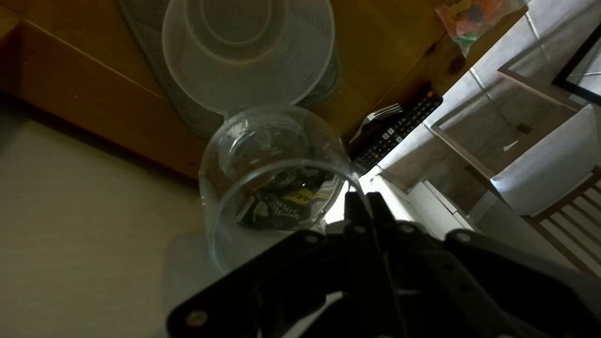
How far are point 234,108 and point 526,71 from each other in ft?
5.62

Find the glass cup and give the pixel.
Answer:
(277, 124)

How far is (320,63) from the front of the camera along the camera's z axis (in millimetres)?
304

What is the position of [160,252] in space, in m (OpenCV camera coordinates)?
(-0.164, 0.094, 0.398)

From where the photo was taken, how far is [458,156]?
1.76 metres

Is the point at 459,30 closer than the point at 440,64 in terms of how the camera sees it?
Yes

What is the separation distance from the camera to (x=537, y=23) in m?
1.44

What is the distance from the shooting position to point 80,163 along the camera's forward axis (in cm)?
40.1

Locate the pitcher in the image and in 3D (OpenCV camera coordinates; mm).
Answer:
(249, 80), at (-58, -99, 374)

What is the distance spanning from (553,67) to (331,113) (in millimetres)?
1646

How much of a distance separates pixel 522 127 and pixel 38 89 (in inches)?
78.90

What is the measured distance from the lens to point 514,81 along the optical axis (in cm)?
148.6

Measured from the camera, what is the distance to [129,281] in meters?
0.35

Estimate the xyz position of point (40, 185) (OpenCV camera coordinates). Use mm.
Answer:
(-264, 14, 347)

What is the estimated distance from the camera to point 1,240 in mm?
290

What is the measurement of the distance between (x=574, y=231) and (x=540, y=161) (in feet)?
1.25

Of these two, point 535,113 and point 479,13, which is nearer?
point 479,13

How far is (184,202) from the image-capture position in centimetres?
48.4
